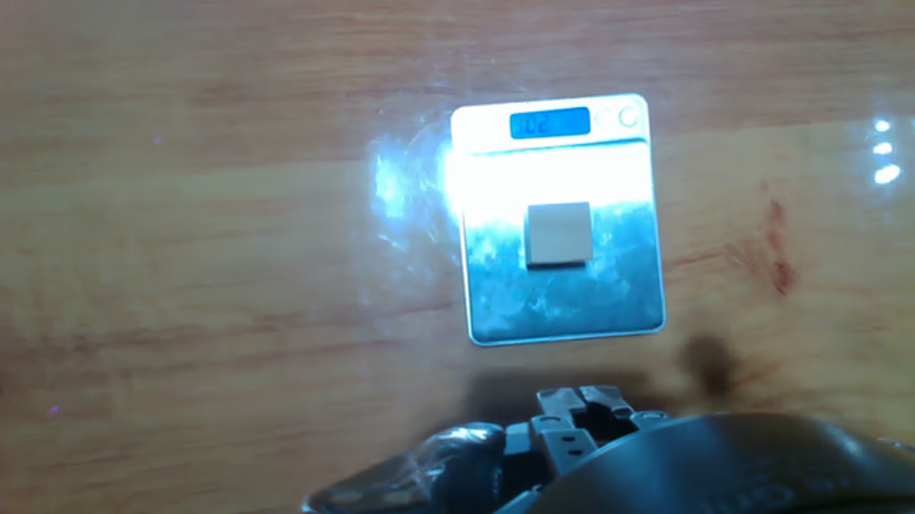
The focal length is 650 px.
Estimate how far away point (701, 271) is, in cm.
35.6
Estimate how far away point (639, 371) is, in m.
0.355
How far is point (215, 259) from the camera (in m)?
0.357
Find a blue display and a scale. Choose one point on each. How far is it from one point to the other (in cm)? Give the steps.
Blue display: pixel (564, 122), depth ≈ 34.8 cm
Scale: pixel (551, 156), depth ≈ 34.6 cm
Difference in the image plane ≈ 2.0 cm
Depth difference = 34.8 − 34.6 = 0.2 cm
Distance = √(difference in the image plane² + depth difference²) = √(2.0² + 0.2²) = 2.0 cm
